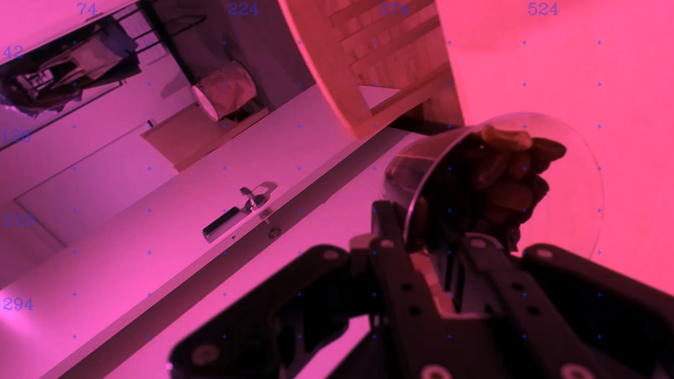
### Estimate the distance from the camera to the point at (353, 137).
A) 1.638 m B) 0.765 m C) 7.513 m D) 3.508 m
B

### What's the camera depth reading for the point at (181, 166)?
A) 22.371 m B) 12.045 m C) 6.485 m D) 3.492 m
D

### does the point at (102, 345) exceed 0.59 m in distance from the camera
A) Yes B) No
A

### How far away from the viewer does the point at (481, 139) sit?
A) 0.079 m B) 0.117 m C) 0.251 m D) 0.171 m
D

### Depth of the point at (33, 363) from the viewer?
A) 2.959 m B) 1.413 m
B

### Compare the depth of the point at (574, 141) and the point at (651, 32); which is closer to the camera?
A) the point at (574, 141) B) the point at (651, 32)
A

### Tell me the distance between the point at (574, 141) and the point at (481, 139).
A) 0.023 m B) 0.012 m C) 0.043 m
C

